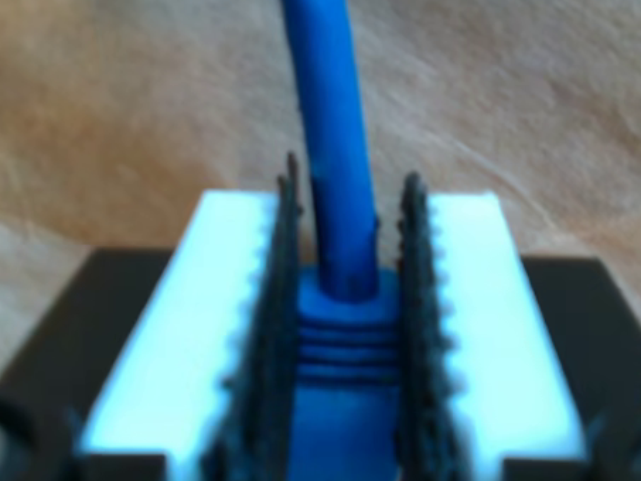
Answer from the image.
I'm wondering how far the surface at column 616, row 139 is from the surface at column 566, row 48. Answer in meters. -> 0.012 meters
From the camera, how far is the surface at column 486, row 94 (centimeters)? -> 9.5 centimeters
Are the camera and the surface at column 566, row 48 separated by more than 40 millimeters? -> yes
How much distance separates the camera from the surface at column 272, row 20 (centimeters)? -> 9.2 centimeters
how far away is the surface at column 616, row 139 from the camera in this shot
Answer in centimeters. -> 9.4 centimeters
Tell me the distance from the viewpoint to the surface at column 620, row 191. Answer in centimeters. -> 9.7 centimeters
